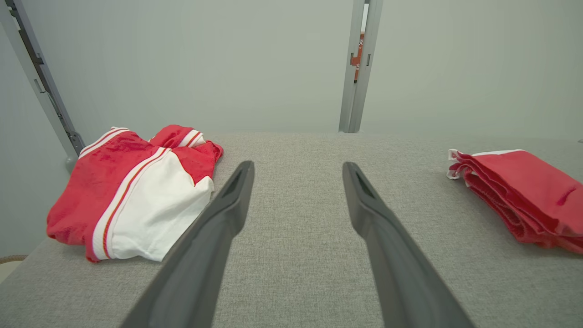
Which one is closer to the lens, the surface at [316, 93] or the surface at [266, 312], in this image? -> I'd say the surface at [266, 312].
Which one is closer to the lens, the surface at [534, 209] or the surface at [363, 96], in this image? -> I'd say the surface at [534, 209].
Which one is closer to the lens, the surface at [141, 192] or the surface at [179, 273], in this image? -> I'd say the surface at [179, 273].
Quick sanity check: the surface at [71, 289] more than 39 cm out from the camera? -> No.
